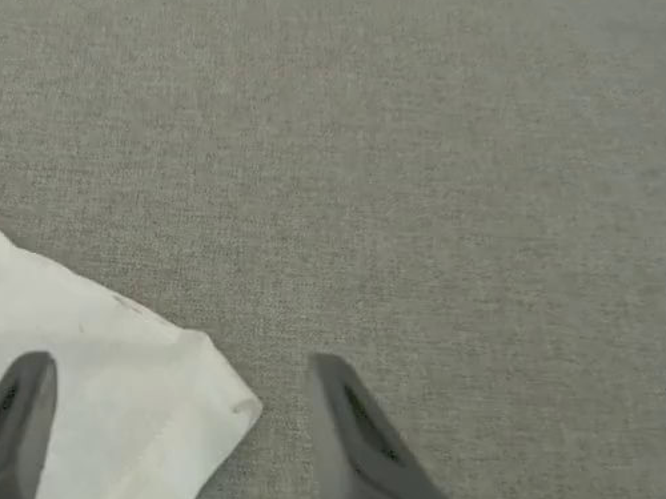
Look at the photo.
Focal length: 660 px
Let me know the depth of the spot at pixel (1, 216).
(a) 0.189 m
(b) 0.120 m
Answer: a
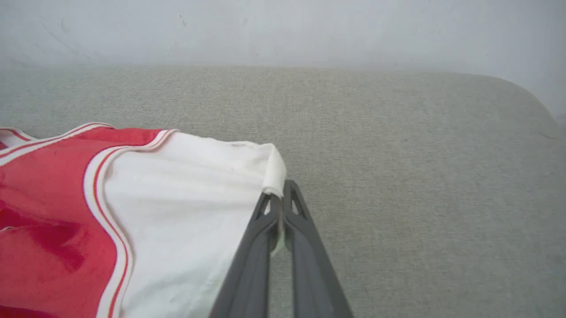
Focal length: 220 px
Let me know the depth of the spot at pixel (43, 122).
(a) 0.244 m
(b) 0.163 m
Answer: a
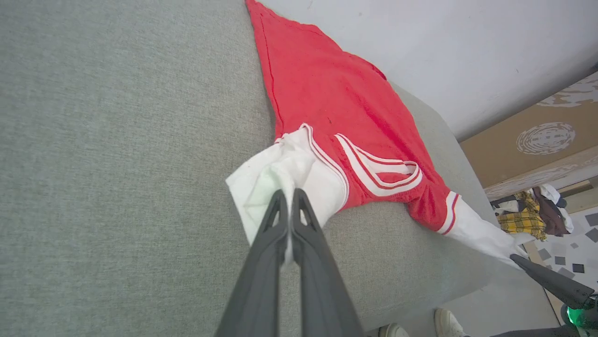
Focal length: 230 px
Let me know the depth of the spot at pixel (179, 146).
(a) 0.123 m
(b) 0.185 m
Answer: b
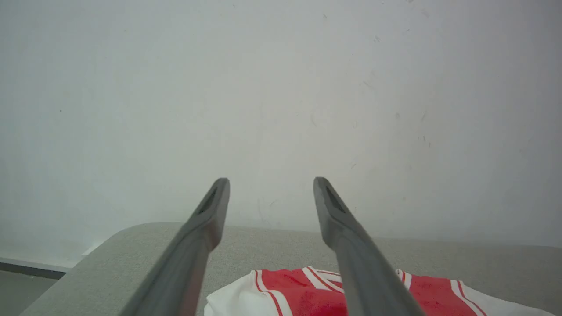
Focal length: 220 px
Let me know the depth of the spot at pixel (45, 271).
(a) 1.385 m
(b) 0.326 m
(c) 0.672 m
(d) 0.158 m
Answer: c
